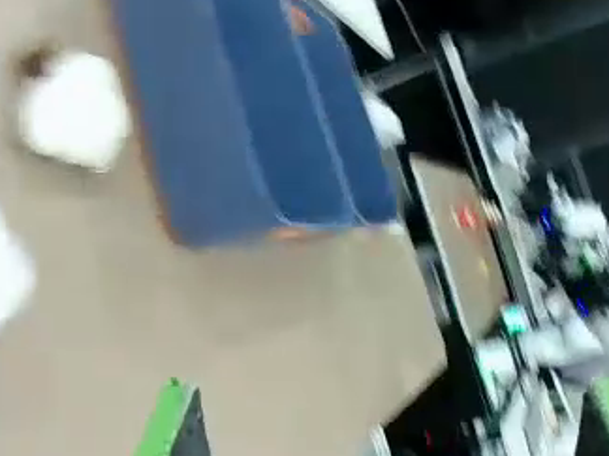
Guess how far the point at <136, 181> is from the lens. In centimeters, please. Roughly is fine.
Approximately 52 centimeters.

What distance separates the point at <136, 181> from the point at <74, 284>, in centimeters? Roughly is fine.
It's about 12 centimeters.

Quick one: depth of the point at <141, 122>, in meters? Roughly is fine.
It's about 0.54 meters away.

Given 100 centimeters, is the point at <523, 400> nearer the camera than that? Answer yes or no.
No

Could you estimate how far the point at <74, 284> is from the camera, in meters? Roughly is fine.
I'd say 0.42 meters.

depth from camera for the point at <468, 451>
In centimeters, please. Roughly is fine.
Depth: 212 centimeters.

